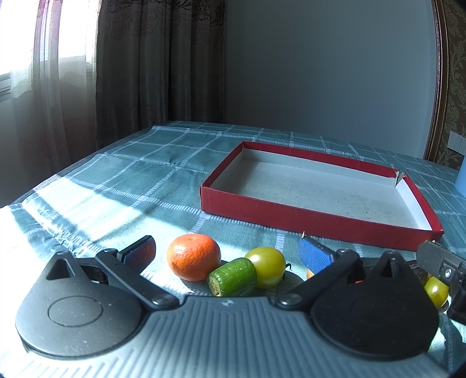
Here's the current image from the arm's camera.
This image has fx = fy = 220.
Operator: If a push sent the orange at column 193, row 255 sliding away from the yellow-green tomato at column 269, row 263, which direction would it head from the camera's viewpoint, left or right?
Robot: left
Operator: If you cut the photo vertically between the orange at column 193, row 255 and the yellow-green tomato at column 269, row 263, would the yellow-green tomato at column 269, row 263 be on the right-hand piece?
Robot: yes
